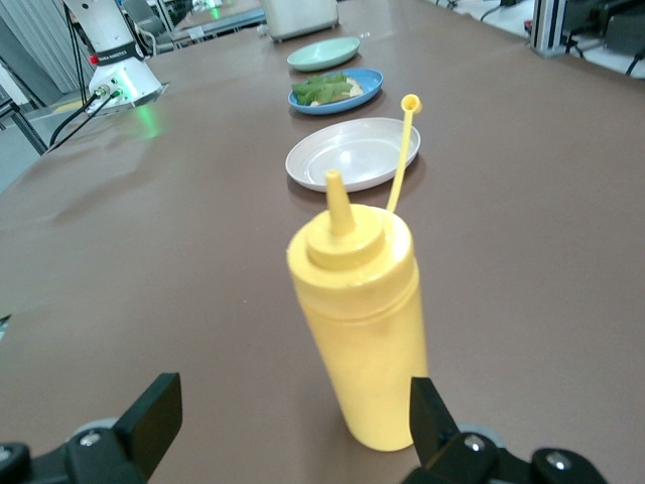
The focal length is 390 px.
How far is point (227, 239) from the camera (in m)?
0.507
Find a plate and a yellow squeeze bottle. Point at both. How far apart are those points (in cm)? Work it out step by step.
Plate: pixel (361, 148), depth ~ 60.1 cm
Yellow squeeze bottle: pixel (353, 262), depth ~ 16.7 cm
Difference across the image ~ 16.0 cm
Depth difference = 60.1 - 16.7 = 43.4 cm
Total distance = sqrt(difference across the image**2 + depth difference**2) = sqrt(16.0**2 + 43.4**2) = 46.3 cm
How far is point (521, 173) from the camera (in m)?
0.467
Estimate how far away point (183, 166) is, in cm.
71.6
